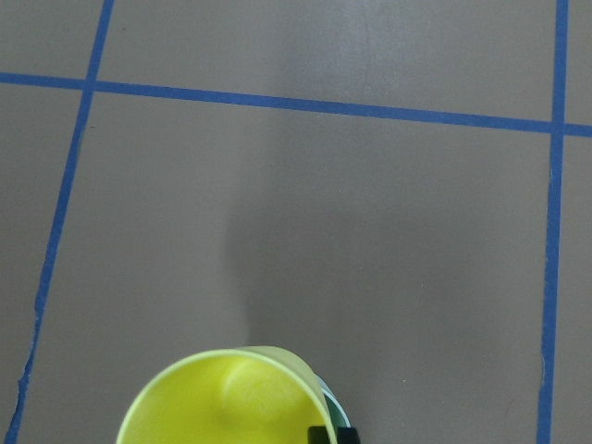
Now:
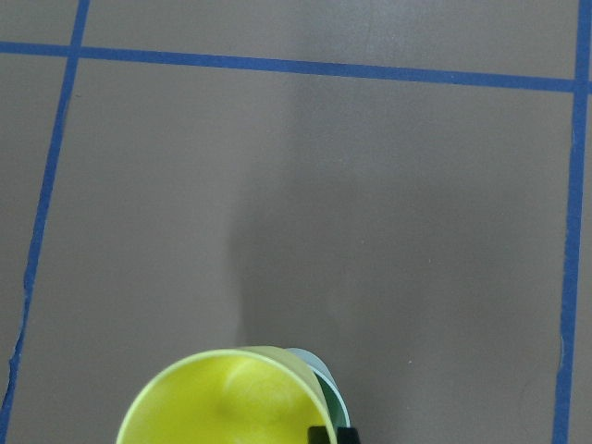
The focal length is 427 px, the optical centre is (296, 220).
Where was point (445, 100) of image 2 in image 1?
[435, 138]
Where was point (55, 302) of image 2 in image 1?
[67, 324]
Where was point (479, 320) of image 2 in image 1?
[468, 341]
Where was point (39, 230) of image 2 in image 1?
[52, 254]
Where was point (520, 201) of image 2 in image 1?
[504, 231]
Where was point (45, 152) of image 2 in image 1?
[60, 179]
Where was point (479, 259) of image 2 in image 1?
[467, 284]
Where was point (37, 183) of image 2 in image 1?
[51, 209]
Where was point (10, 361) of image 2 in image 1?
[21, 380]
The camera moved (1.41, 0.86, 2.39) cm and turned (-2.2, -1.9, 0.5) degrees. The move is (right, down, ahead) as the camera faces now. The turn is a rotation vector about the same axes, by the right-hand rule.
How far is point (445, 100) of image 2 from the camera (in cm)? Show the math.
Same point in image 1: (435, 138)
Lens distortion: small
Corrected for the turn = (435, 138) rotated by (2.2, 1.9, -0.5) degrees = (451, 119)
Shift in y = 119 - 100 = 19 px
Pixels from centre = 119 - 220 = -101 px
Depth = (focal length * move down - pixels from centre * move ahead) / shift = (427 * 0.86 - (-101) * 2.39) / 19 = (367.22 - (-241.39)) / 19 = 608.61 / 19 = 32.0 cm
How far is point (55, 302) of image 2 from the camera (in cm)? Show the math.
Same point in image 1: (67, 324)
Lens distortion: small
Corrected for the turn = (67, 324) rotated by (2.2, 1.9, -0.5) degrees = (88, 307)
Shift in x = 88 - 55 = 33 px
Pixels from centre = 88 - 296 = -208 px
Depth = (focal length * move right - pixels from centre * move ahead) / shift = (427 * 1.41 - (-208) * 2.39) / 33 = (602.07 - (-497.12)) / 33 = 1099.19 / 33 = 33.3 cm
